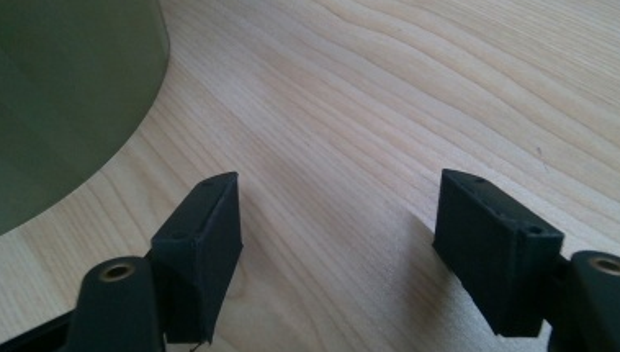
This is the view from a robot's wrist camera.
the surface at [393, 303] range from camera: 9.8 centimeters
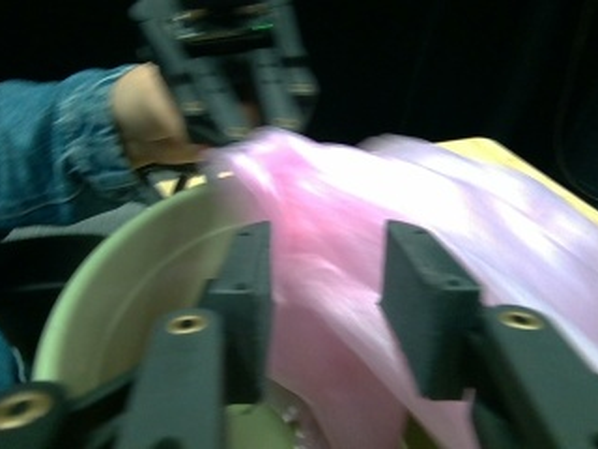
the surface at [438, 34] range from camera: 146.6 centimeters
